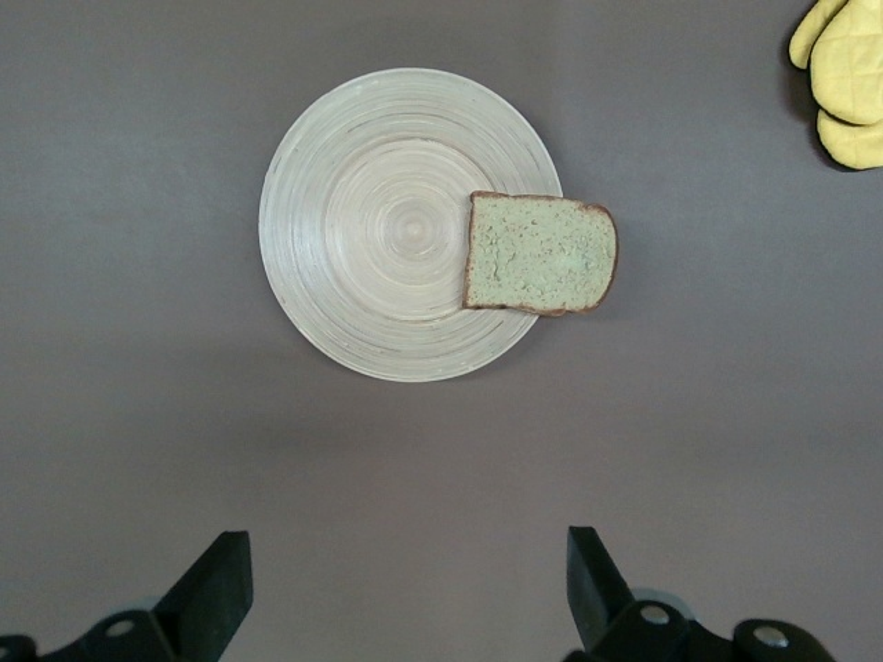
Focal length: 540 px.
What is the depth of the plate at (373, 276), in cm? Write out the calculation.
True size ~ 30.6 cm
Opposite edges: (374, 376), (435, 70)
Size in the image = sqrt((435 - 374)**2 + (376 - 70)**2) = 312 px
Distance from the camera = focal length * true size / size in the image = 540 * 30.6 / 312 = 53.0 cm
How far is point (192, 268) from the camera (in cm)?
56.6
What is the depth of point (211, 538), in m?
0.609
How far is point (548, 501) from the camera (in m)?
0.591
